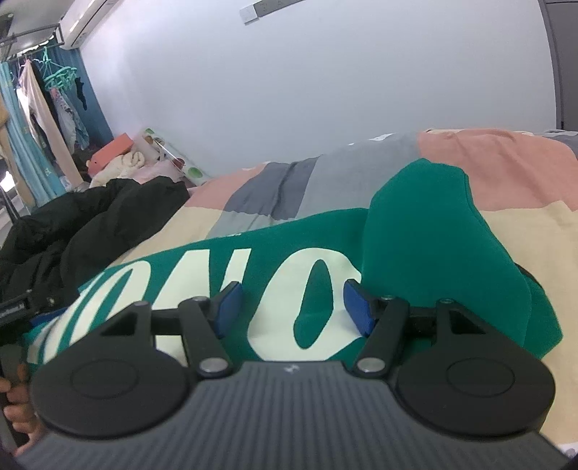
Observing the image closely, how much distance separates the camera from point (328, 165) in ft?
1.17

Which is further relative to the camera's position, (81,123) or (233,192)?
(81,123)

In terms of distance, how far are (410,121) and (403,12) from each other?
0.52 m

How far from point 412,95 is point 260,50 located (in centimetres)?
76.1

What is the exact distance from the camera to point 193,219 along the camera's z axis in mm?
422

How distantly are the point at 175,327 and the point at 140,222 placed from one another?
1.374 feet

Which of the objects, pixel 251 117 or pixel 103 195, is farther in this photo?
pixel 251 117

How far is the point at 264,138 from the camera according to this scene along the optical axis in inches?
55.05

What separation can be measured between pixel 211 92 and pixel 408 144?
4.487 feet

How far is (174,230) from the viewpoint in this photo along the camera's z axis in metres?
0.42

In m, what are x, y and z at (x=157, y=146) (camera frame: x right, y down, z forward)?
(-0.949, -0.556, 1.619)

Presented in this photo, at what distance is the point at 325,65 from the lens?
106.7 centimetres

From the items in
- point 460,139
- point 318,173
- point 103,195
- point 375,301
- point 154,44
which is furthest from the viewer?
point 154,44

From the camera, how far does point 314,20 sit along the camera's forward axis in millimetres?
952

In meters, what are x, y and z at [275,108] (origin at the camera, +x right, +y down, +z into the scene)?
(-0.099, -0.610, 1.280)

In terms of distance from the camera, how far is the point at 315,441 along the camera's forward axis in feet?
0.12

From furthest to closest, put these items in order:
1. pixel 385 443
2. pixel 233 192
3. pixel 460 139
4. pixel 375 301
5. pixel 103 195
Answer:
pixel 103 195, pixel 233 192, pixel 460 139, pixel 375 301, pixel 385 443

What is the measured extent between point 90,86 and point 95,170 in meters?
0.81

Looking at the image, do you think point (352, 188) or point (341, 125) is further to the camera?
point (341, 125)

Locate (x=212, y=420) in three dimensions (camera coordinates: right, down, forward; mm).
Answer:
(-15, 37, 39)

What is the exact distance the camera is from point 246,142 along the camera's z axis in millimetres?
1453

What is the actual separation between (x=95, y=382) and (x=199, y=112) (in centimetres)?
164.8

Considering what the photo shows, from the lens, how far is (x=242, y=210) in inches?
14.91
